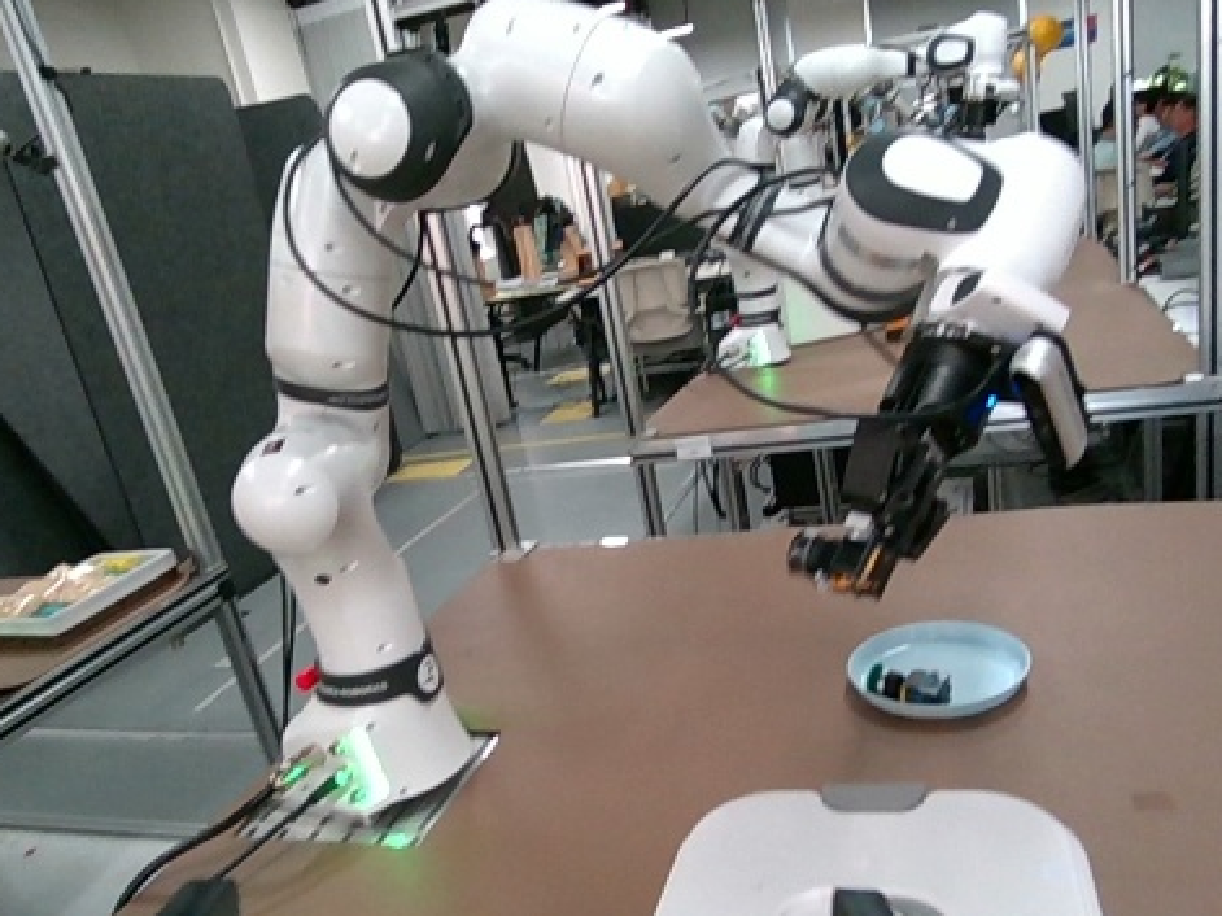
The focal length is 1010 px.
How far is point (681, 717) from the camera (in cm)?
108.4
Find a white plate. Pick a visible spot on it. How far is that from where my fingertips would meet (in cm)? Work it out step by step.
Where the fingertips would meet: pixel (544, 909), depth: about 16.4 cm
White plate: pixel (982, 657), depth: about 104.4 cm
Ahead = object depth - fingertip depth = 104.4 - 16.4 = 88.0 cm
Right of the fingertips: about 39.7 cm
Down from the fingertips: about 5.9 cm
Total distance = sqrt(ahead^2 + right^2 + down^2) = sqrt(88.0^2 + 39.7^2 + 5.9^2) = 96.7 cm
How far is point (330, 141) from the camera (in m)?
0.695
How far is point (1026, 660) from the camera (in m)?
1.011
